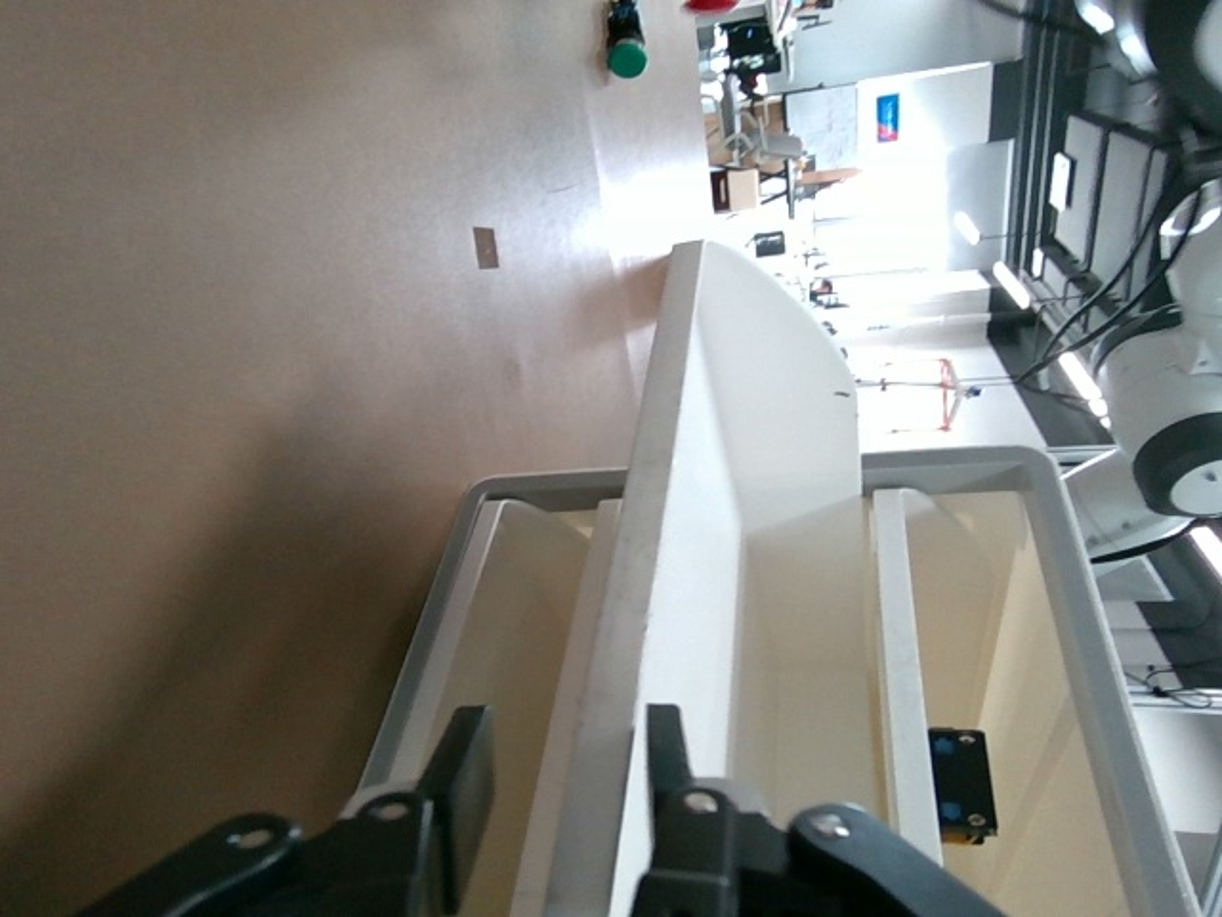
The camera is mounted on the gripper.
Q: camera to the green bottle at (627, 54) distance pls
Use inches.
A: 28.7
